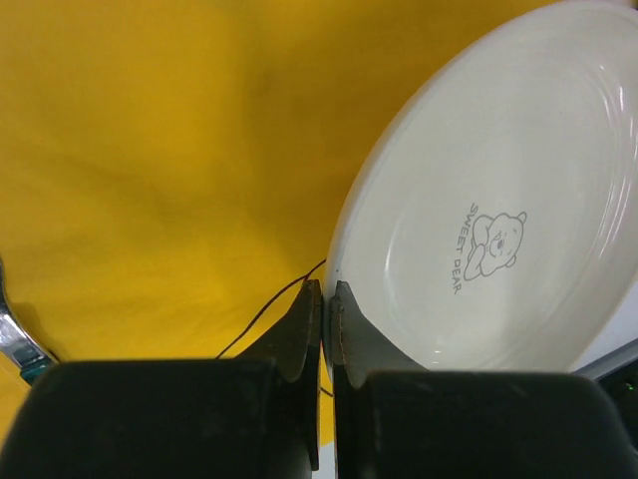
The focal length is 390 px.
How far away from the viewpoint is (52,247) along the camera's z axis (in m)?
0.147

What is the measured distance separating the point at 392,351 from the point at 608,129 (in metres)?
0.177

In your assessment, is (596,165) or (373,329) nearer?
(373,329)

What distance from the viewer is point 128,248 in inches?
6.21

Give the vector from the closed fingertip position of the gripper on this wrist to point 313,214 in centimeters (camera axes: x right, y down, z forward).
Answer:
(-0.6, -3.1, 3.3)

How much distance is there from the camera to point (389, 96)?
6.72 inches

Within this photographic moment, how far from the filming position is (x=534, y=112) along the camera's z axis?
0.163 meters

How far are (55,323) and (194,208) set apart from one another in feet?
0.248

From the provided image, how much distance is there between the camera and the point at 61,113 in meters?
0.130

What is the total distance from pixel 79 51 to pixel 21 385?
140 mm

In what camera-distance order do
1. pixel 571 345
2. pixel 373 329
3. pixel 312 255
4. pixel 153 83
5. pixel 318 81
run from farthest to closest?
pixel 571 345, pixel 312 255, pixel 318 81, pixel 153 83, pixel 373 329

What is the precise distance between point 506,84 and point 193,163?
0.410ft

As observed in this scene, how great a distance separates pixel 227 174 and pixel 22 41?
0.075 metres

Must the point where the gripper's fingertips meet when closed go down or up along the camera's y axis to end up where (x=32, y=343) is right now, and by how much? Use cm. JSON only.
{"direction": "down", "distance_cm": 2.3}

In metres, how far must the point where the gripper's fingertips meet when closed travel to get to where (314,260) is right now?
0.046

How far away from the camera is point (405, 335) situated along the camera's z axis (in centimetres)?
18.7

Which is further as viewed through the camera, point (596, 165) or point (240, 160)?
point (596, 165)

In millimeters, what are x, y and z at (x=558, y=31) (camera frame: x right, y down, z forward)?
(86, -76, 141)

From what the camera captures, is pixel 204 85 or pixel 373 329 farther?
pixel 204 85

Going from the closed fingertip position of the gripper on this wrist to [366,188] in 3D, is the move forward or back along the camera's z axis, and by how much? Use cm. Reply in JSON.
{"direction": "back", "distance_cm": 2.6}

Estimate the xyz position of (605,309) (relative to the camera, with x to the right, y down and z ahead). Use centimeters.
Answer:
(16.5, 4.1, 22.6)

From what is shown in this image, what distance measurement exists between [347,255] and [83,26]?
0.112 m

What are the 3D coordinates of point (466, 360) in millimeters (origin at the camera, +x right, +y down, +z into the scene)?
(79, 67, 216)

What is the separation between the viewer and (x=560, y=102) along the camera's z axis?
0.166 metres

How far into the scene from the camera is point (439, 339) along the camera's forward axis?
8.01 inches

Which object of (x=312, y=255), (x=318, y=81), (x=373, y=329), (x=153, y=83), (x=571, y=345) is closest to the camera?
(x=373, y=329)

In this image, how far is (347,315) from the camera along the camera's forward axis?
106 millimetres
